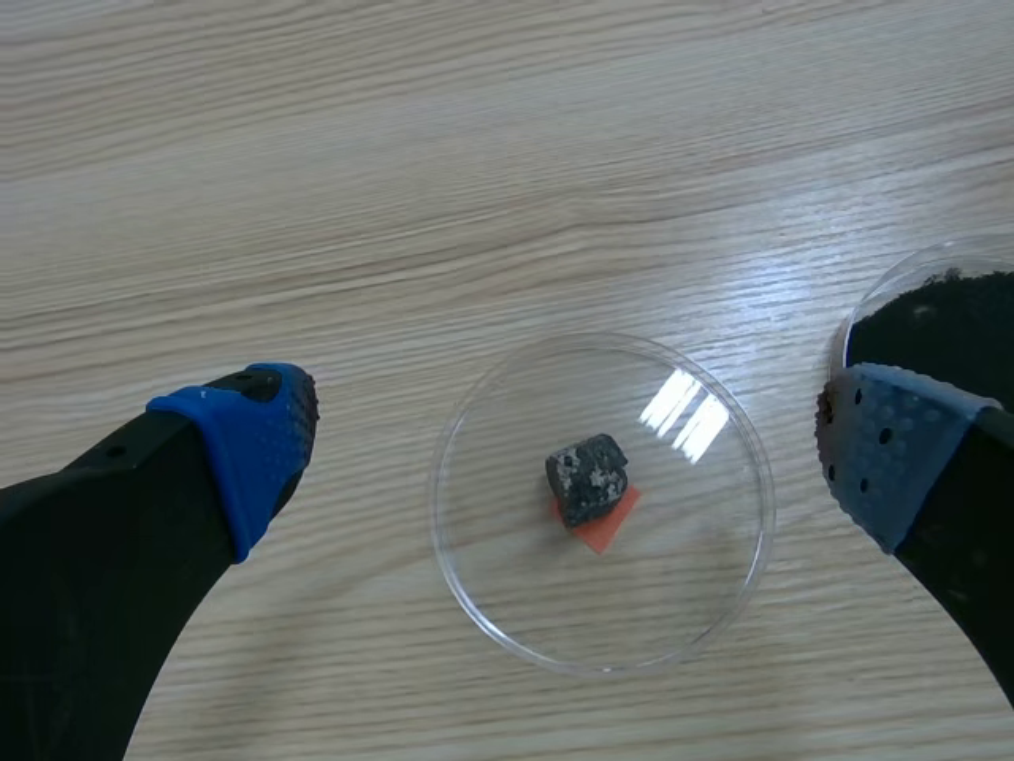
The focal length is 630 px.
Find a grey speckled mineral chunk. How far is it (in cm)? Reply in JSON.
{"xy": [587, 474], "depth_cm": 16.4}
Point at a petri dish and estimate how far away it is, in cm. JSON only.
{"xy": [631, 609], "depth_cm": 16.7}
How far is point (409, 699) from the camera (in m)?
0.166
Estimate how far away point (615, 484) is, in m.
0.166
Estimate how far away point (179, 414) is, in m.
0.085
